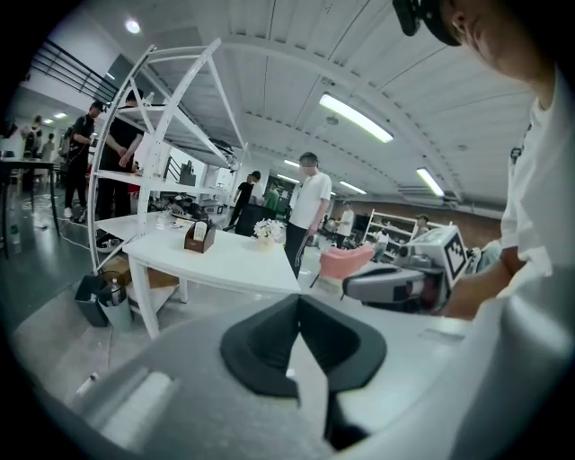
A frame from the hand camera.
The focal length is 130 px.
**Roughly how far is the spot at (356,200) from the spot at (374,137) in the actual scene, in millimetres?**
3759 millimetres.

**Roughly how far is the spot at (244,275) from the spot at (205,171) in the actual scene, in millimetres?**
2502 millimetres.

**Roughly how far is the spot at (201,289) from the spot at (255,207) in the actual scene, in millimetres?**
1234 millimetres.

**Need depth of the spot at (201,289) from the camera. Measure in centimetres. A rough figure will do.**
122 centimetres.

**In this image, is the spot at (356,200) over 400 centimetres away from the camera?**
Yep.

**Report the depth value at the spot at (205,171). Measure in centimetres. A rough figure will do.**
215 centimetres.

